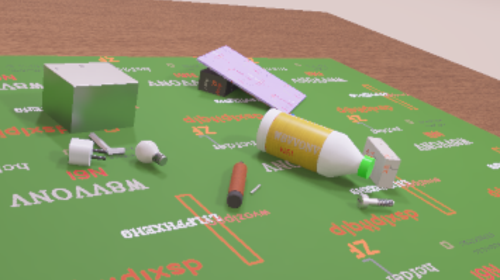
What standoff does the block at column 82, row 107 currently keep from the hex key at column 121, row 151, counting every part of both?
0.02m
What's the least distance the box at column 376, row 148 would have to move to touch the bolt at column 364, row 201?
0.06m
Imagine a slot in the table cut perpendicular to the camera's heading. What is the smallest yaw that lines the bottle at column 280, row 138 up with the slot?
29°
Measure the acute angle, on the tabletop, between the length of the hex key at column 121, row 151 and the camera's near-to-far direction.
42°
